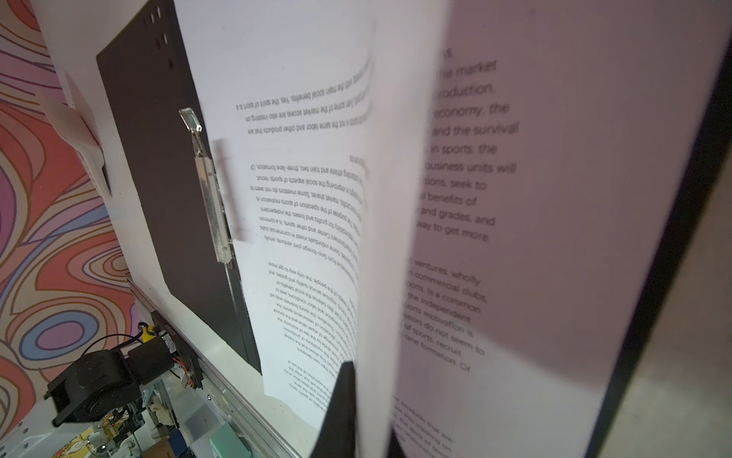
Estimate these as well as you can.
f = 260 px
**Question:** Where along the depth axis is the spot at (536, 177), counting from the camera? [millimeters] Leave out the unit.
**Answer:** 77

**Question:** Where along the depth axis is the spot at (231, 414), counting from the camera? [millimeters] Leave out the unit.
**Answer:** 382

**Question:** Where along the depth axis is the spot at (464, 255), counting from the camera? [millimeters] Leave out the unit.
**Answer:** 98

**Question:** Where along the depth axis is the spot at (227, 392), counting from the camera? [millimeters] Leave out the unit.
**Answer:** 372

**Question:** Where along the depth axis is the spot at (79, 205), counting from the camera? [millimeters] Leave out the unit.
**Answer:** 581

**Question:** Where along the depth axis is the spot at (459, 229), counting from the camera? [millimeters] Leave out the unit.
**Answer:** 96

